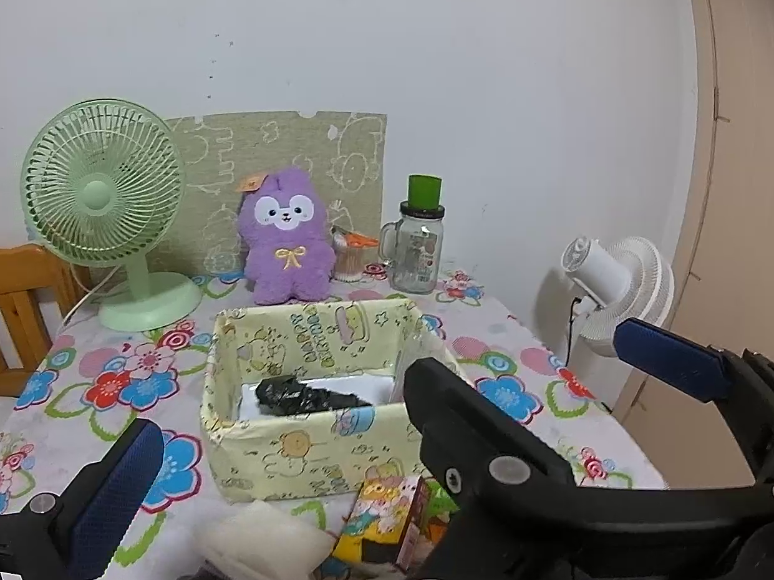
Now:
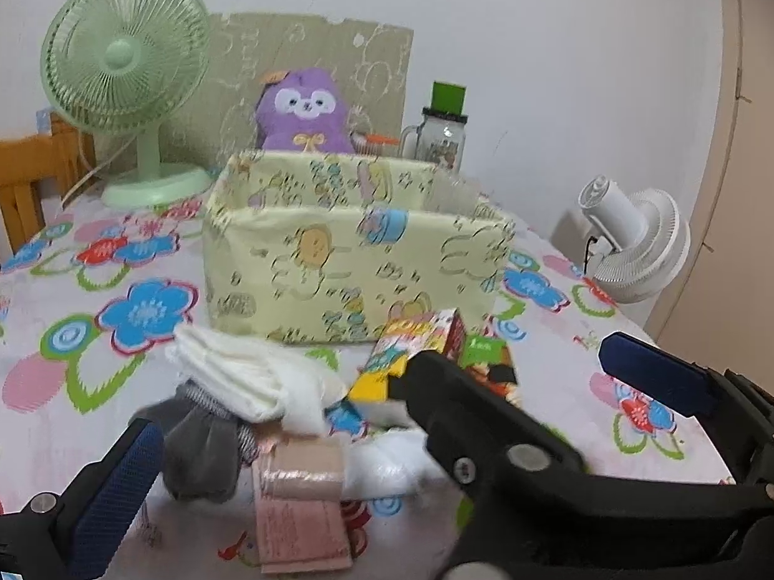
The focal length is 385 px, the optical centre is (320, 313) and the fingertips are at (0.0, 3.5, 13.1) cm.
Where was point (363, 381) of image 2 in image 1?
[344, 542]
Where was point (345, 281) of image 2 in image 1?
[325, 462]
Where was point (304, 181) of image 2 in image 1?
[286, 333]
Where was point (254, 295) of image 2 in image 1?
[251, 479]
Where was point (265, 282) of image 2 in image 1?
[259, 471]
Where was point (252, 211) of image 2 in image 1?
[241, 426]
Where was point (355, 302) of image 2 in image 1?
[335, 472]
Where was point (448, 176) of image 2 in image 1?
[419, 314]
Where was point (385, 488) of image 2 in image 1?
out of view
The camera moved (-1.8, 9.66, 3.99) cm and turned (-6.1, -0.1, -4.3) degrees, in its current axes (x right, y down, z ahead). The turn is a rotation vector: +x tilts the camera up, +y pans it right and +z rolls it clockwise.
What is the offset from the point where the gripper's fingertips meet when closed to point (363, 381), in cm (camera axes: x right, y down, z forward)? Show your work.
Match in image 1: (344, 542)
Lens distortion: too large to triangulate
Estimated depth ≈ 20.3 cm
Right of the camera = (x - centre x) * depth / focal length = (363 - 320) * 20.3 / 385 = 2.3 cm
Down from the camera = (y - centre y) * depth / focal length = (381 - 313) * 20.3 / 385 = 3.6 cm
From the fingertips = (right, down, depth) - fingertips = (2.3, 3.6, 20.3) - (0.0, 3.5, 13.1) = (2.3, 0.1, 7.2) cm
Would the fingertips close on that exact spot? no
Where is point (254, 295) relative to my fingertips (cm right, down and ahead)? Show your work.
Match in image 1: (251, 479)
Lens distortion: too large to triangulate
Estimated depth ≈ 22.4 cm
Right of the camera = (x - centre x) * depth / focal length = (254 - 320) * 22.4 / 385 = -3.8 cm
Down from the camera = (y - centre y) * depth / focal length = (295 - 313) * 22.4 / 385 = -1.0 cm
From the fingertips = (right, down, depth) - fingertips = (-3.8, -1.0, 22.4) - (0.0, 3.5, 13.1) = (-3.8, -4.5, 9.3) cm
Would the fingertips close on that exact spot? no
